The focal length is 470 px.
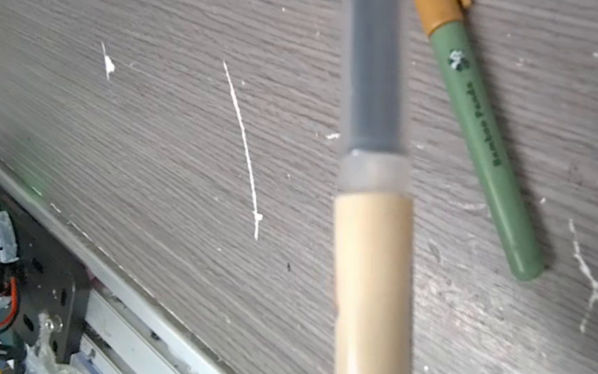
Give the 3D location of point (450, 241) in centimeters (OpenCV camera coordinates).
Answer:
(5.3, 1.8, 15.9)

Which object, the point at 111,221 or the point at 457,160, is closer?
the point at 457,160

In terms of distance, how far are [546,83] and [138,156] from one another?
8.50 inches

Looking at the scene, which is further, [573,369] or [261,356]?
[261,356]

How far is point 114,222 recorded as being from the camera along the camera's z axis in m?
0.30

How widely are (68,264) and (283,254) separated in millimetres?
168

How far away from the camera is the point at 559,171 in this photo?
13.5cm

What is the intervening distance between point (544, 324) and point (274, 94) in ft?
0.45

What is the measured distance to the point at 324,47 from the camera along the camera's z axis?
0.19 m

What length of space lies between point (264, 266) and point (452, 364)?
94 mm

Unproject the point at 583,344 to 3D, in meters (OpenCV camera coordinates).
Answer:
(0.086, 0.045, 0.130)

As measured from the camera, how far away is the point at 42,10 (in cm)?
34.3

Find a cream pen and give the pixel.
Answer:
(375, 327)

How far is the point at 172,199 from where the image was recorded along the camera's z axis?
26.0 centimetres

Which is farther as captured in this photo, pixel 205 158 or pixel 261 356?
pixel 205 158

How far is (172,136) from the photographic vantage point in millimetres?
259

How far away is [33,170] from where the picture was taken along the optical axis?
36.0 cm

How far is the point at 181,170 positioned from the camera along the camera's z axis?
254mm
